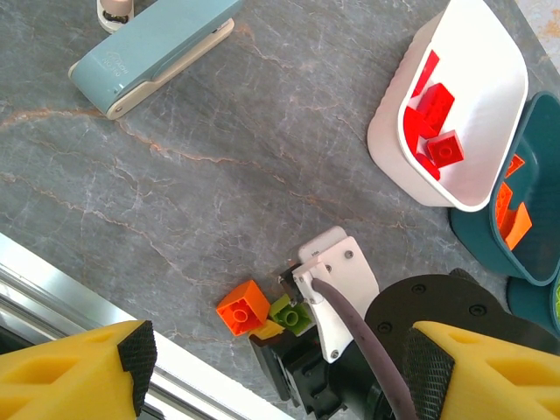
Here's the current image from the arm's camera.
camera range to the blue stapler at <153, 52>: 24.5 centimeters
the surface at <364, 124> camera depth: 39.7 centimeters
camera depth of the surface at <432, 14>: 46.4 centimeters
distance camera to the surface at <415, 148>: 39.3 centimeters
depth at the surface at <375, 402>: 20.0 centimeters
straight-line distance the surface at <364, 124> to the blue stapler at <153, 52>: 24.4 centimeters
